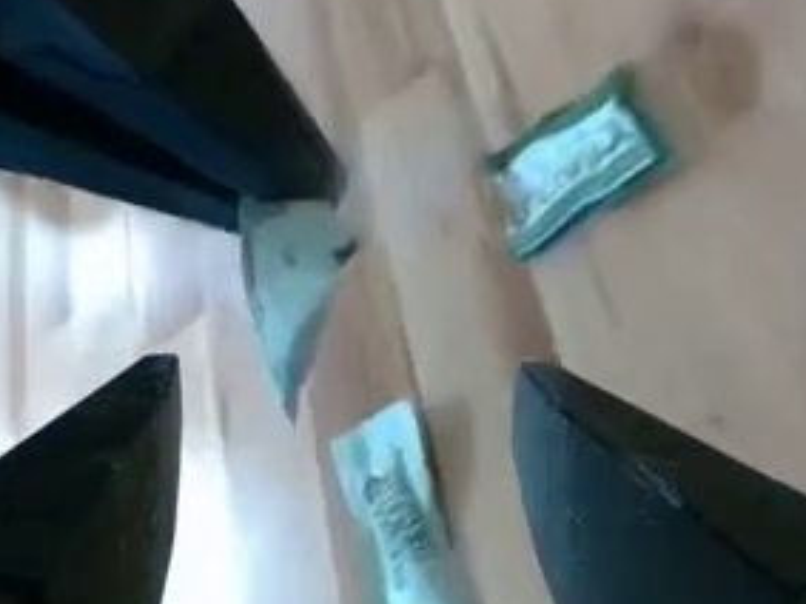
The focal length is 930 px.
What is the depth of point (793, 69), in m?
0.21
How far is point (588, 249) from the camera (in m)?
0.23
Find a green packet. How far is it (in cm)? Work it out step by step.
Position in the image: (585, 160)
Edge pixels: (505, 213), (644, 119)
Apparent size = sqrt((644 - 505)^2 + (213 - 119)^2) = 168 px
Actual size: about 4.4 cm
Distance = focal length * actual size / apparent size = 930 * 4.4 / 168 = 24.4 cm
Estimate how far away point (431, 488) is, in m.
0.24
